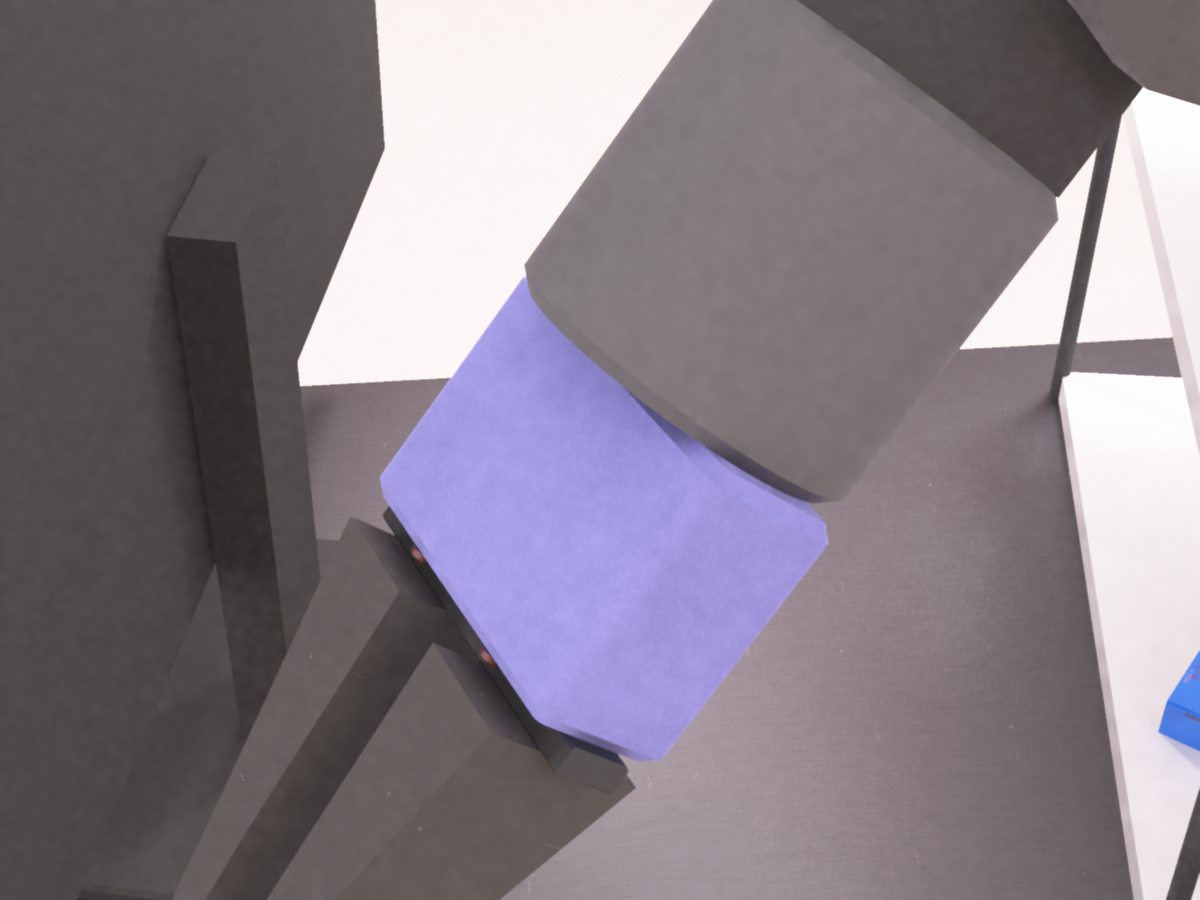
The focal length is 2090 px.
1. Estimate the distance that separates the surface at x=605, y=140 and the surface at x=361, y=414. Answer in centimeters.
140 cm
2. Work out how far the surface at x=1187, y=336 is from the surface at x=1154, y=723. Answer in centimeters.
19 cm
3. Give the depth of the surface at x=723, y=418 relative to the camera. Answer in centimeters.
35 cm
4. Which is nearest the camera out of the surface at x=361, y=414 and the surface at x=1187, y=336?
the surface at x=1187, y=336
5. The surface at x=1154, y=723 or the surface at x=605, y=140: which one is nearer the camera?
the surface at x=1154, y=723
